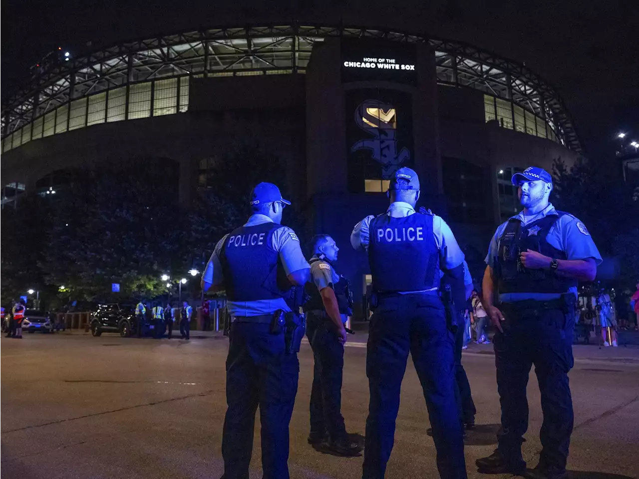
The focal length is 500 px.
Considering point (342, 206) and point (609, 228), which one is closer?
point (609, 228)

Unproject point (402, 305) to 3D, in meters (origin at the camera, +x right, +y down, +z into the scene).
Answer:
(0.54, 0.43, 3.23)

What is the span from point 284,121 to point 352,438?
4106 cm

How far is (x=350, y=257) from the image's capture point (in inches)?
1380

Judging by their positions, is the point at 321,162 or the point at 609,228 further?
the point at 321,162

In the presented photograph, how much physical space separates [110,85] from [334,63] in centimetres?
2957

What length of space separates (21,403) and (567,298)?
6512mm

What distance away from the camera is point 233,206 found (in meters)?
28.3

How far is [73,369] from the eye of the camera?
1013 cm

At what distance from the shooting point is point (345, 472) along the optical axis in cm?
371

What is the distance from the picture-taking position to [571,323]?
350 centimetres

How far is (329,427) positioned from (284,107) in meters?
42.6

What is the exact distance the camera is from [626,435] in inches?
180

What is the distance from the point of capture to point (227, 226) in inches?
1100

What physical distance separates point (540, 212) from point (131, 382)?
7.03 metres

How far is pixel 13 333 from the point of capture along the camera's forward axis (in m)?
23.2

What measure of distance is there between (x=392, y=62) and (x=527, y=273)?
37.7 m

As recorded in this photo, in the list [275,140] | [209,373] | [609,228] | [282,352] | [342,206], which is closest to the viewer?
[282,352]

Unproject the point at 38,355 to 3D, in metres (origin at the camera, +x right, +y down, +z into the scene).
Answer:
(-7.44, 3.06, 13.23)

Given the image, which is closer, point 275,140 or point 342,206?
point 342,206

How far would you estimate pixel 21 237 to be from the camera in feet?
122

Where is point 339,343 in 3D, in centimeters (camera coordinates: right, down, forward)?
(19, 96, 462)

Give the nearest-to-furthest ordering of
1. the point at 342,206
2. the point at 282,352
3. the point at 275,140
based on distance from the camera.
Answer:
the point at 282,352 → the point at 342,206 → the point at 275,140
